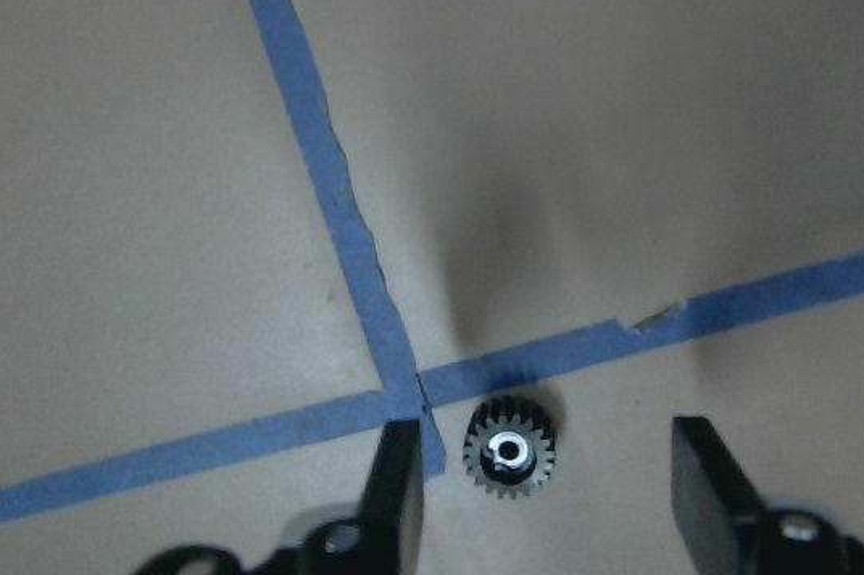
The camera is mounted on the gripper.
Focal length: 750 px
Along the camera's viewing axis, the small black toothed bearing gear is 6.9 in out.
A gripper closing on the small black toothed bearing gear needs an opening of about 0.9 in.
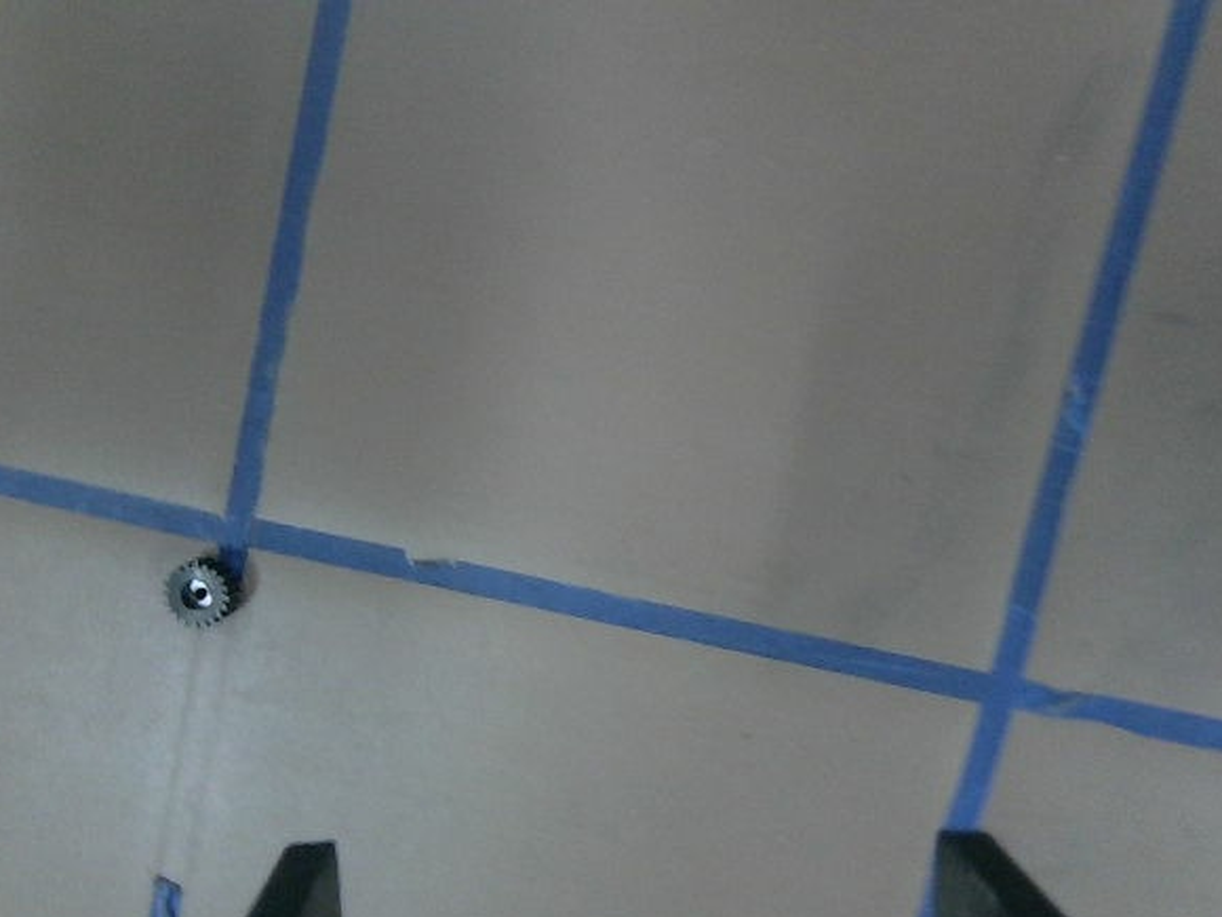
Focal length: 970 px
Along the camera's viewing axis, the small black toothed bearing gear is 12.2 in out.
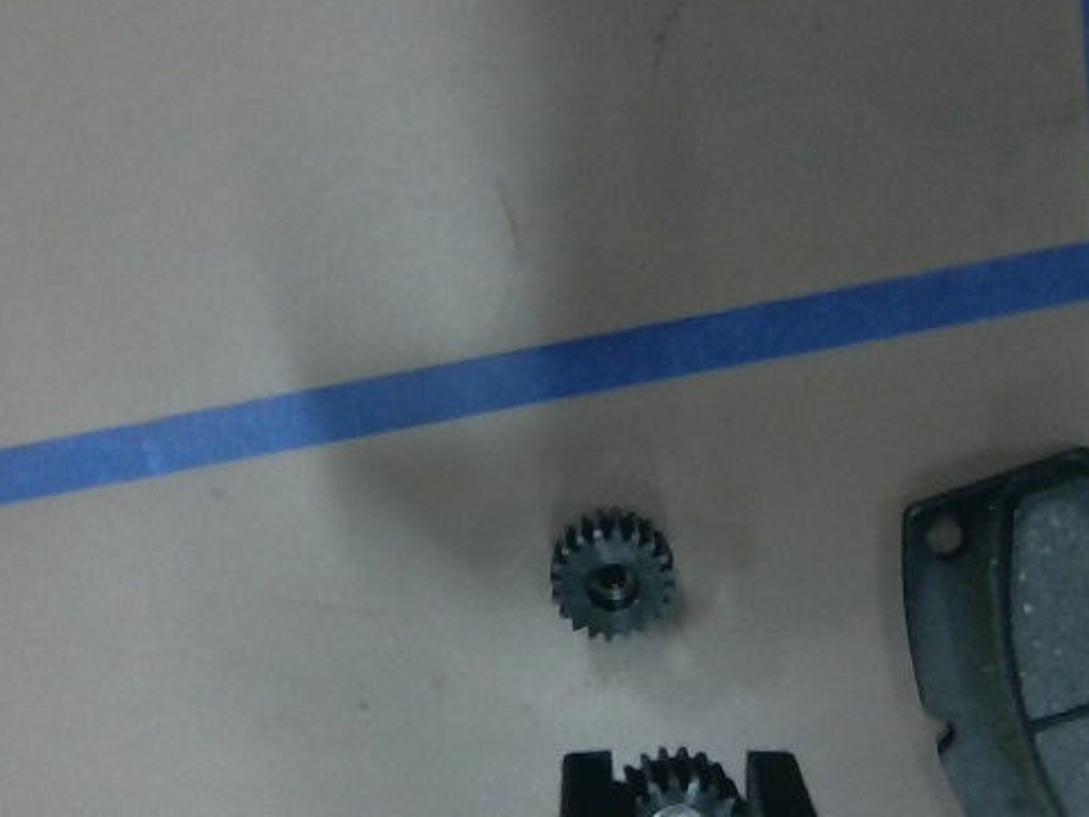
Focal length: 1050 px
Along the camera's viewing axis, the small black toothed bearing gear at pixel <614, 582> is 7.3 in out.
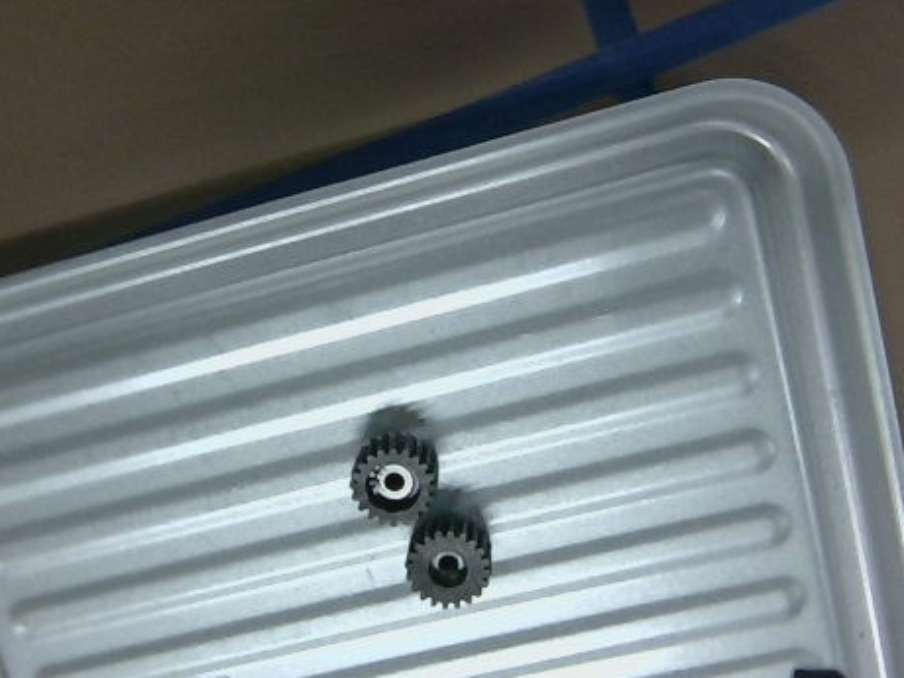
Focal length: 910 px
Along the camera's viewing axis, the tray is 9.2 in out.
